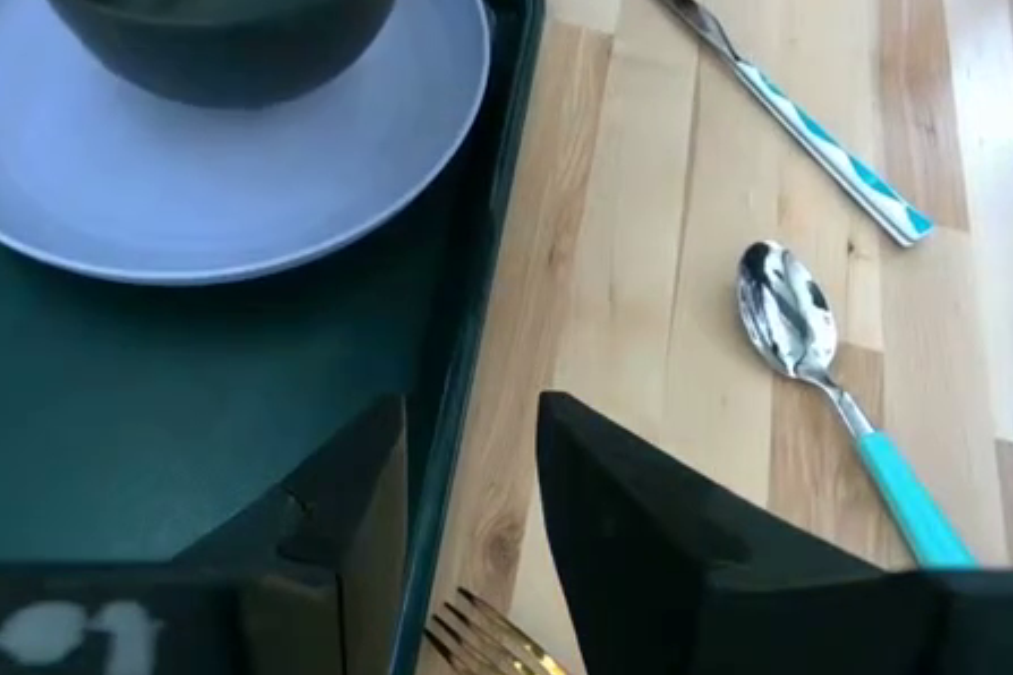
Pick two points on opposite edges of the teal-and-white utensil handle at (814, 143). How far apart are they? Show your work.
Real span ≈ 11.4 cm
Edges: (737, 76), (921, 237)
Span in pixels = √((921 − 737)² + (237 − 76)²) = 244 px
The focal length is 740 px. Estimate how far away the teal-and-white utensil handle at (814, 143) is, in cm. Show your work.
Depth = focal length × real span / span in pixels = 740 × 11.4 / 244 = 34.6 cm
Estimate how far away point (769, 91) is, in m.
0.357
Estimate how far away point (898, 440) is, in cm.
28.8
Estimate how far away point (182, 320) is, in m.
0.291
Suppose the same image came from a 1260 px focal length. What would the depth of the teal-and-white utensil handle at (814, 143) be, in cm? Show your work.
Depth = focal length × real span / span in pixels = 1260 × 11.4 / 244 = 58.9 cm
